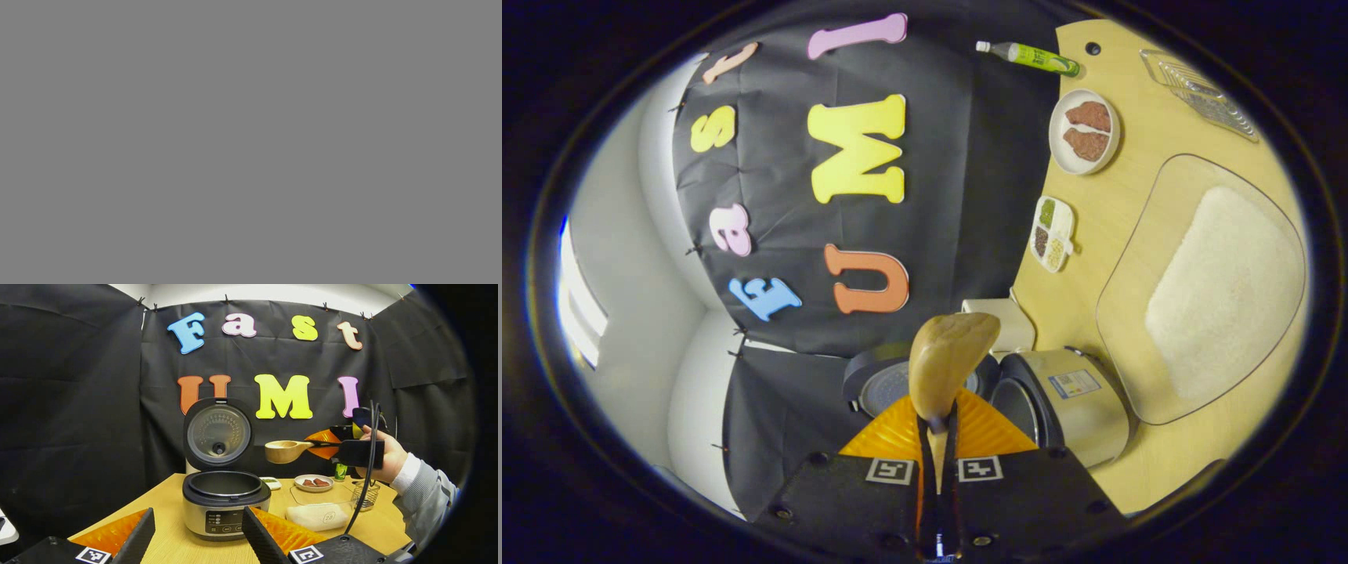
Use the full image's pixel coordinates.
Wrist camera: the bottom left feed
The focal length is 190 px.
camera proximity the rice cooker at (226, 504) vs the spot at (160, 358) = rice cooker at (226, 504)
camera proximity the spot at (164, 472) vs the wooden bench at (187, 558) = wooden bench at (187, 558)
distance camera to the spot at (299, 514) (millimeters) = 463
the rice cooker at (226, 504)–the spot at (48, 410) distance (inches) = 33
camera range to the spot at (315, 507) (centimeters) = 47
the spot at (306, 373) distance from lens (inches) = 43
